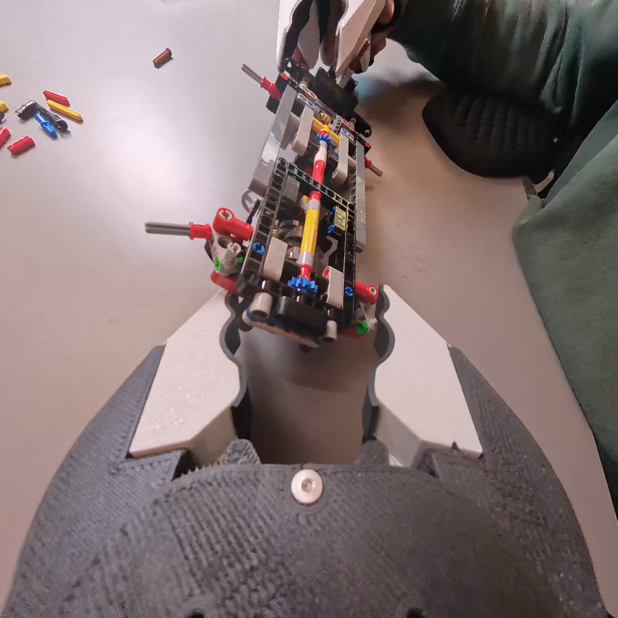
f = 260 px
Q: Which is the more faraway one, the surface at 217,425 or the blue gear located at 303,284?
A: the blue gear located at 303,284
Q: At what distance from the camera does the surface at 284,290 appear? Roughly is fine. Don't use digits.
A: eleven centimetres
Q: I'd like the distance from the camera to the surface at 485,131. Roughly is fine. Don't use digits.
A: twenty-nine centimetres
